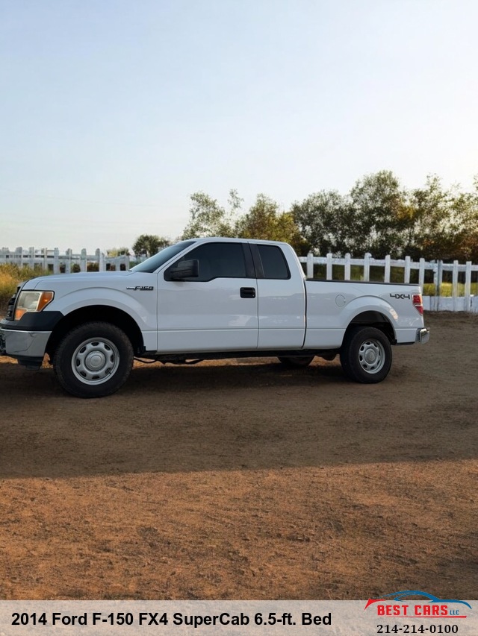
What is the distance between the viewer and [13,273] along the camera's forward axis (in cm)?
2275

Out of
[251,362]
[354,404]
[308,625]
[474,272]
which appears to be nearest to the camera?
[308,625]

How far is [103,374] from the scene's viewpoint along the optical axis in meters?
8.69

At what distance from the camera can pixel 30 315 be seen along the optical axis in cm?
852

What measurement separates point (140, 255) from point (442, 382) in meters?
14.7

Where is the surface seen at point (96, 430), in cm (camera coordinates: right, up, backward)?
(-145, -115, -720)

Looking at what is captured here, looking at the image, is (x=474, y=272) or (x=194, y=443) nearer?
(x=194, y=443)

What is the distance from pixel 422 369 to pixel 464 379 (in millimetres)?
1136

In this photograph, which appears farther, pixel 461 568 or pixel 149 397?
pixel 149 397

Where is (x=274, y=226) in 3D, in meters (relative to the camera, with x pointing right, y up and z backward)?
(2.00, 5.19, -39.97)

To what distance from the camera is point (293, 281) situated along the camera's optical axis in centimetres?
977

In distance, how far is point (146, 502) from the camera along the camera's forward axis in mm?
4996

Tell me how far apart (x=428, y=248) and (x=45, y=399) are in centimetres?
4573

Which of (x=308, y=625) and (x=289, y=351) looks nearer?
(x=308, y=625)

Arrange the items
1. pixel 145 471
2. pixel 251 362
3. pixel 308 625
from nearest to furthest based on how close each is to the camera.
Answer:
pixel 308 625 → pixel 145 471 → pixel 251 362

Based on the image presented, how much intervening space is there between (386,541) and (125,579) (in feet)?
5.26

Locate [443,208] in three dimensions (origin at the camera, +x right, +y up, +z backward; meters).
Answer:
(14.57, 7.83, -50.50)

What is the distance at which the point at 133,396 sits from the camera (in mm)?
9047

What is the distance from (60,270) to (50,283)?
19202 millimetres

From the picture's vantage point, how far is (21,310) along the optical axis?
8.70 m

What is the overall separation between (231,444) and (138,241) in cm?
5939

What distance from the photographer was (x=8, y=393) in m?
9.31

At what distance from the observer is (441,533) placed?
4.44 metres
